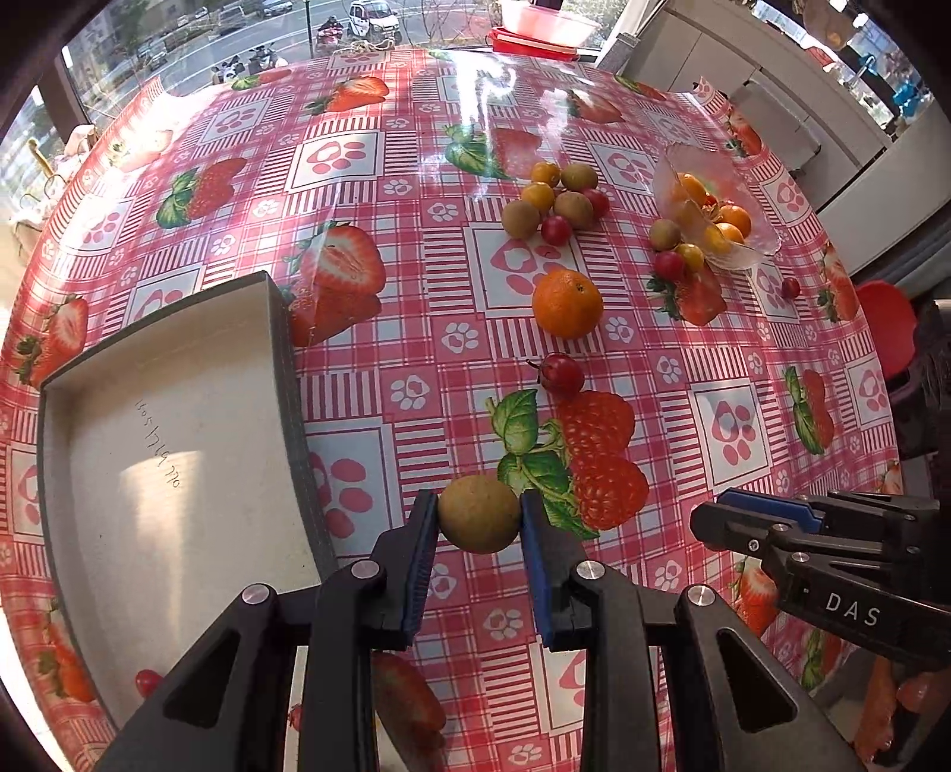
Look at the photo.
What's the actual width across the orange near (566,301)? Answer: Approx. 3.7 centimeters.
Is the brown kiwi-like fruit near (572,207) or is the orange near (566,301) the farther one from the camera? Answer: The brown kiwi-like fruit.
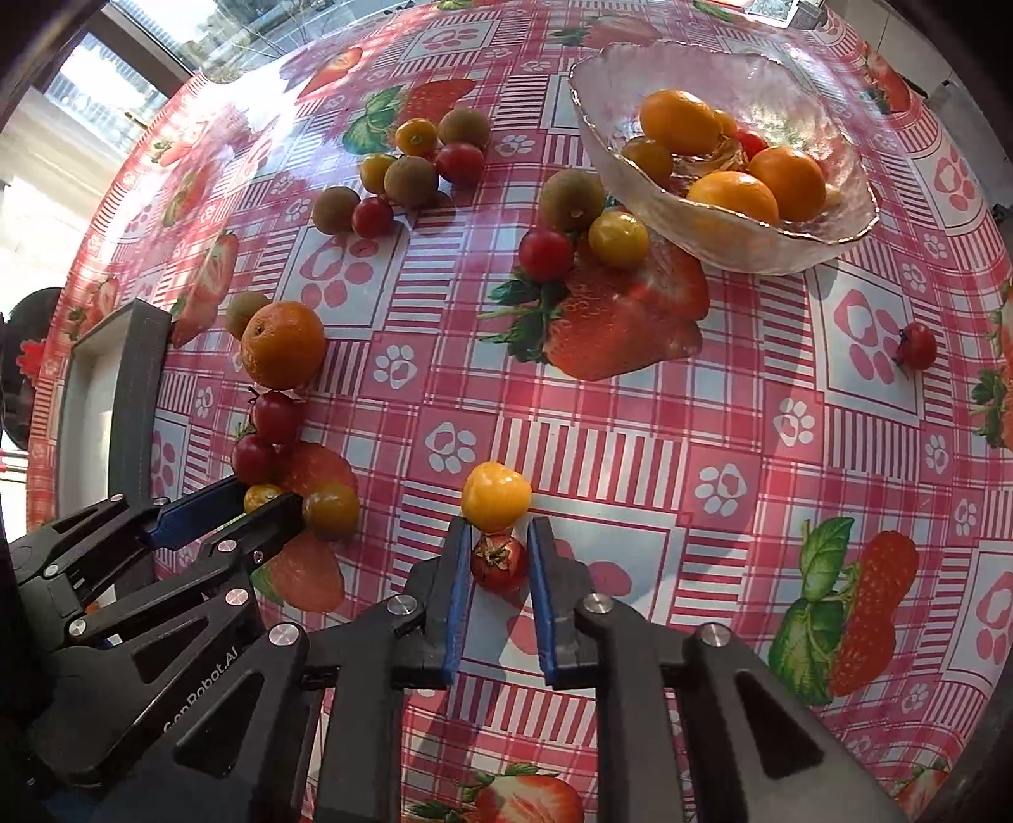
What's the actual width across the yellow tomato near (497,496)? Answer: Approx. 2.0 centimeters.
